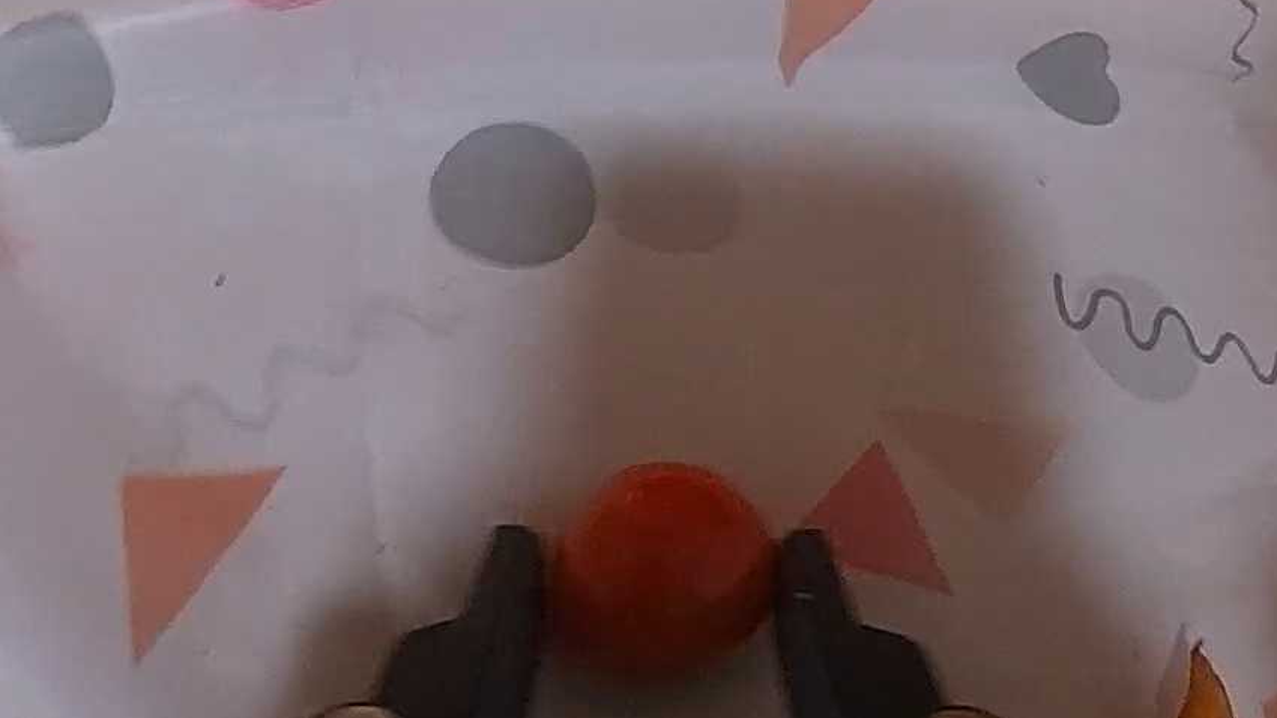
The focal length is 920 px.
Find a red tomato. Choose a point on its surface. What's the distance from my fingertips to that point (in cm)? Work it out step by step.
Where the fingertips would meet: at (649, 550), depth ≈ 13.1 cm
Red tomato: at (657, 588), depth ≈ 10.5 cm
Forward = object depth − fingertip depth = 10.5 − 13.1 = -2.6 cm
Right of the fingertips ≈ 0.1 cm
Down from the fingertips ≈ -0.2 cm
Straight-line distance = √(forward² + right² + down²) = √((-2.6)² + 0.1² + (-0.2)²) = 2.6 cm
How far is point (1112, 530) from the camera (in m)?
0.141
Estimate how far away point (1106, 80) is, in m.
0.206
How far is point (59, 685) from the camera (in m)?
0.100
